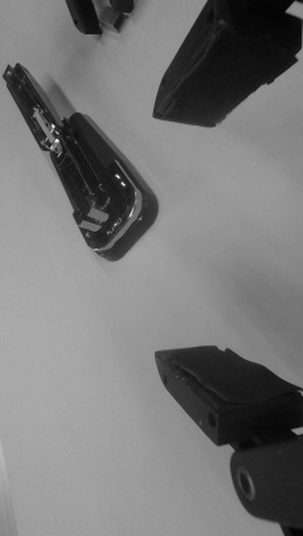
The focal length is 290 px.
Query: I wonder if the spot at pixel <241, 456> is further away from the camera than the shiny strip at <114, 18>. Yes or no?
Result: no
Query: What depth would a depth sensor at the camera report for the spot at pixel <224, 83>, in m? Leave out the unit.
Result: 0.075
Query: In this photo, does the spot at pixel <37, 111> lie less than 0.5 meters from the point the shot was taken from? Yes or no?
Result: yes
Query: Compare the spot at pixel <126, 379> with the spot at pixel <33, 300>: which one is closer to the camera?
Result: spot at pixel <126, 379>
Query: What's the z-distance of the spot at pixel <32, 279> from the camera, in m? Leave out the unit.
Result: 0.269
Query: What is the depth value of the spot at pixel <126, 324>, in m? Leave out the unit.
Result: 0.195
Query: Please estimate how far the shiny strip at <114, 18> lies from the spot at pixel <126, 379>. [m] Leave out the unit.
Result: 0.283
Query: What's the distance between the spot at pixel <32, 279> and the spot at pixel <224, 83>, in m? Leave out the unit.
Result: 0.242
